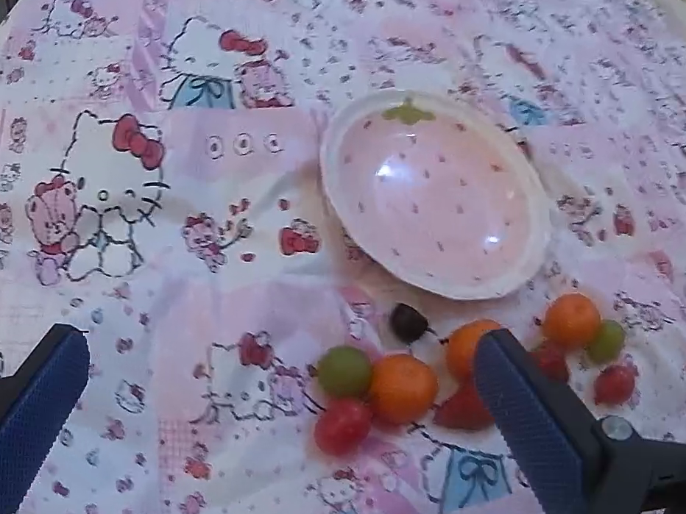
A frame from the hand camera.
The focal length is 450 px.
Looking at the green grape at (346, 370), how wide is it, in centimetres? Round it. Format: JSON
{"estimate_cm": 3}

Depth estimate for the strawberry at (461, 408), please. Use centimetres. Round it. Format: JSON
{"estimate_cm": 23}

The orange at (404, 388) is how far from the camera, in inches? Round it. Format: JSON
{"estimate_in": 9}

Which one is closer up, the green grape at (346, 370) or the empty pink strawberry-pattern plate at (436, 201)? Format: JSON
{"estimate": "green grape"}

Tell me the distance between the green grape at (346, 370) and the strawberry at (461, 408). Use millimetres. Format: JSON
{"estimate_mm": 75}

